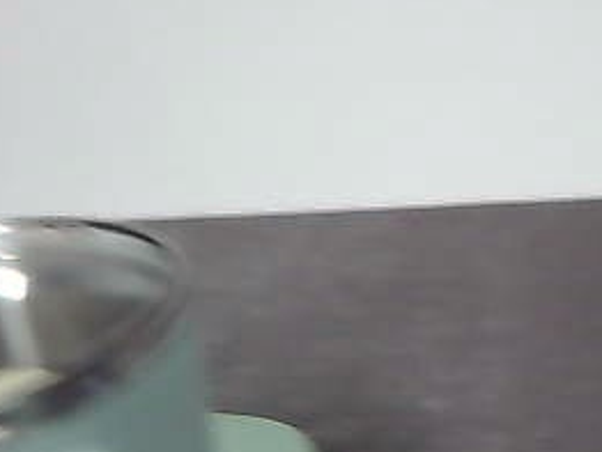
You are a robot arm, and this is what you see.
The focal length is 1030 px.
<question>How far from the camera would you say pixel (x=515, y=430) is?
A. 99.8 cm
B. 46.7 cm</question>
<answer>B</answer>
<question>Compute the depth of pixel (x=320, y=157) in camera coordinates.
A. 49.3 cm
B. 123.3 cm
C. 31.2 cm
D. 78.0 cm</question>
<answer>D</answer>
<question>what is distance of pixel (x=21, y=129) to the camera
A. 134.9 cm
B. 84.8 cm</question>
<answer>B</answer>
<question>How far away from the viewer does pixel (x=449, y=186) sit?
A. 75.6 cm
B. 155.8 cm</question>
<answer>A</answer>
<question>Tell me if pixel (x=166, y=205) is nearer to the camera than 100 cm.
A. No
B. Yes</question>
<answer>B</answer>
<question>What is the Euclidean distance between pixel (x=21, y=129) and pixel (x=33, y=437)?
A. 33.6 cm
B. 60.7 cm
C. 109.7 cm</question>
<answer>B</answer>
